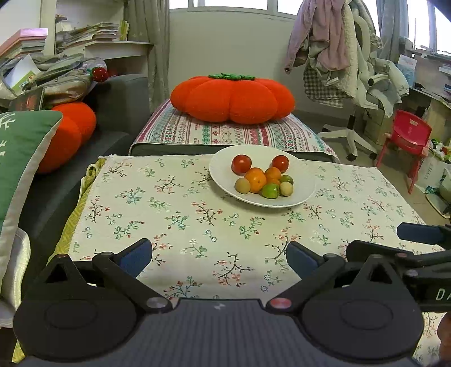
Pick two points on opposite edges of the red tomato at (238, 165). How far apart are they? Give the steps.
Real span ~ 4.2 cm
Edges: (233, 171), (248, 156)
Span in the image = sqrt((248 - 233)**2 + (171 - 156)**2) = 21 px
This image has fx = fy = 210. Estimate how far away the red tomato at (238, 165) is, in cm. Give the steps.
Depth = focal length * real span / span in the image = 210 * 4.2 / 21 = 42.0 cm
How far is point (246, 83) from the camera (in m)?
0.494
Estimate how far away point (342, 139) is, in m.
1.593
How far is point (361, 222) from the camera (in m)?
0.353
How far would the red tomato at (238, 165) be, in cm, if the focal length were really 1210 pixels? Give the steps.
Depth = focal length * real span / span in the image = 1210 * 4.2 / 21 = 242.0 cm
